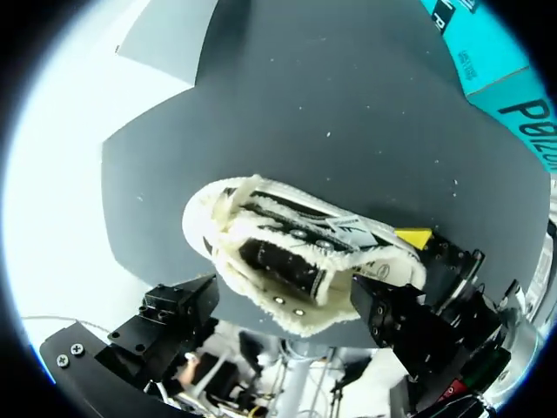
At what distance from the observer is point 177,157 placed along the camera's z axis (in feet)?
0.721

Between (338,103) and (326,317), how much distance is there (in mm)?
201

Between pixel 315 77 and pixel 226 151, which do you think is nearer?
pixel 315 77

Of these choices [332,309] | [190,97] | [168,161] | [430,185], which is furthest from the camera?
[168,161]

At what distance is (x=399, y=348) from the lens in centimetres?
5.1

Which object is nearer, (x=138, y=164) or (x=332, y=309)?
(x=332, y=309)

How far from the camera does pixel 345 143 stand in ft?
0.560

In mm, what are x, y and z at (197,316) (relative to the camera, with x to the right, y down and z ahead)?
(-46, 51, 75)

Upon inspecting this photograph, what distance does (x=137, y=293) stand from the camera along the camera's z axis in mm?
1089

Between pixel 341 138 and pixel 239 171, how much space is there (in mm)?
118

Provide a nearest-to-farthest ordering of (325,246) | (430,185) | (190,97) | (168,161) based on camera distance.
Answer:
(325,246) < (430,185) < (190,97) < (168,161)

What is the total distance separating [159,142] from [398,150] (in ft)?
1.073

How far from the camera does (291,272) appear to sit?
0.455 feet

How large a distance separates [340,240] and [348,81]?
16.9cm

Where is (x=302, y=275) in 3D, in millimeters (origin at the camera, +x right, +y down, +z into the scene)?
(12, 45, 133)

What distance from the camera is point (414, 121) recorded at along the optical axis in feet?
0.475

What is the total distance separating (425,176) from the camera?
155 millimetres

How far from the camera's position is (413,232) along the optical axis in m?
0.138

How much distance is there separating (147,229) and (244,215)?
0.268m

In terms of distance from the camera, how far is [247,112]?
186 mm

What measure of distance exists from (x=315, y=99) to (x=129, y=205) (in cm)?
38.5

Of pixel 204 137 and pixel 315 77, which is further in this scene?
pixel 204 137

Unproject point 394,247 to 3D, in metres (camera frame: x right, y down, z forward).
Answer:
(0.088, 0.026, 0.130)
